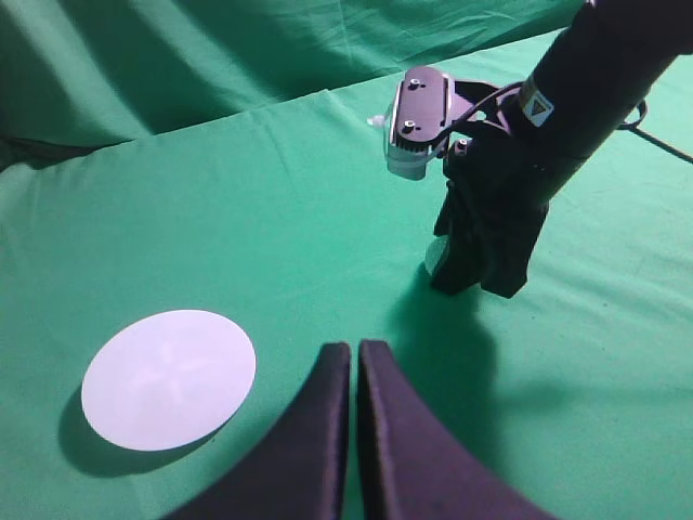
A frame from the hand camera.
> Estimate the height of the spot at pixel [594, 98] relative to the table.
18.7 cm
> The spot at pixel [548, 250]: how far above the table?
0.0 cm
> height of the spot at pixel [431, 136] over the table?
16.1 cm
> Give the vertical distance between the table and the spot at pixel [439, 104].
16.6 cm
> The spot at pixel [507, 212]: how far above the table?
10.9 cm
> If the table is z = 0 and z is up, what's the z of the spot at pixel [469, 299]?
0.0 cm
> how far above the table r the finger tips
20.7 cm
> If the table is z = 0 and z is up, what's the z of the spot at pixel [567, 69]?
19.8 cm
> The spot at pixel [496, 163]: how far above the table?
14.1 cm
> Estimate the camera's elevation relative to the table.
30.7 cm
